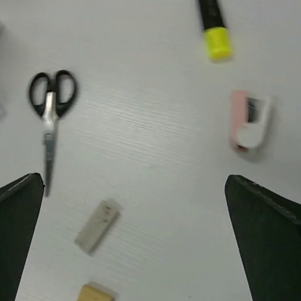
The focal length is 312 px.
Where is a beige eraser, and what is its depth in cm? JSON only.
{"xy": [97, 226], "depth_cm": 33.2}
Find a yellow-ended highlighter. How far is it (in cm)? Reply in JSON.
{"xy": [213, 21], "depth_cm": 36.8}
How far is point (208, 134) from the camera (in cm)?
34.4
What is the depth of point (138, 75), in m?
0.381
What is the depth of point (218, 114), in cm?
34.8
